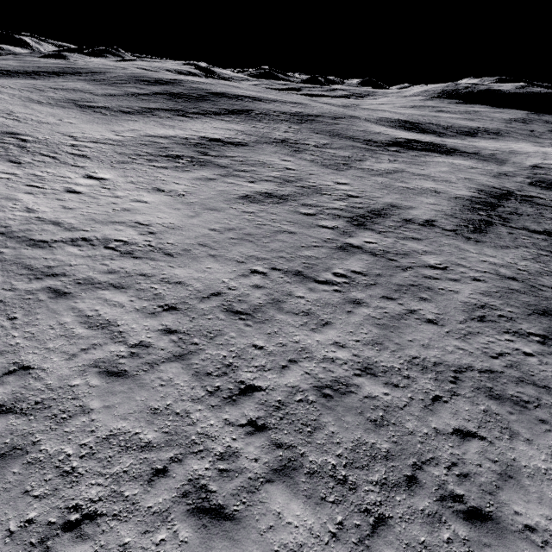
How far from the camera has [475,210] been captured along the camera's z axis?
23.0 metres

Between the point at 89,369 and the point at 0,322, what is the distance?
3303mm

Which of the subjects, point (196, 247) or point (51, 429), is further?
point (196, 247)

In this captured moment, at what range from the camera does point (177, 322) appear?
30.9 ft

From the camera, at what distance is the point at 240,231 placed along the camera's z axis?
1575 cm

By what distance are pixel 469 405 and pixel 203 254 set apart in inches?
458

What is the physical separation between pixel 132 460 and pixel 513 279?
62.0ft

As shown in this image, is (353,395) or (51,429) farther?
(353,395)

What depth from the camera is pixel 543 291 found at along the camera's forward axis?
14.5 metres

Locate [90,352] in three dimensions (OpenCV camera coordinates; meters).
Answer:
(-5.26, 2.17, 7.84)

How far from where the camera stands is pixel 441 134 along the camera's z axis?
65938mm

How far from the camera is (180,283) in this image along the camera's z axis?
11109 millimetres

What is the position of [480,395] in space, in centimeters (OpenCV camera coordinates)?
(663, 386, 893)

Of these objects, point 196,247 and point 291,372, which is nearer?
point 291,372

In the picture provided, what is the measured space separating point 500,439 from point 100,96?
66.8 metres

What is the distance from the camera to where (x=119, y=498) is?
17.8 ft

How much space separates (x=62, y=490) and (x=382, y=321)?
1050 cm

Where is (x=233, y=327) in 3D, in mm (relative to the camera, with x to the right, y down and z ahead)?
(-1492, 1794, 9648)

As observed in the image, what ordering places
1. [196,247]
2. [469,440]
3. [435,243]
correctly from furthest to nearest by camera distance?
[435,243]
[196,247]
[469,440]

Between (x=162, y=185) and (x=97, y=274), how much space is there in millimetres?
11384

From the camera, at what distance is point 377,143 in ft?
137

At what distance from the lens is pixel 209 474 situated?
603 cm

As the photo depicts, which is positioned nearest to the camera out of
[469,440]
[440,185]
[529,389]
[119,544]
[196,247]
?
[119,544]
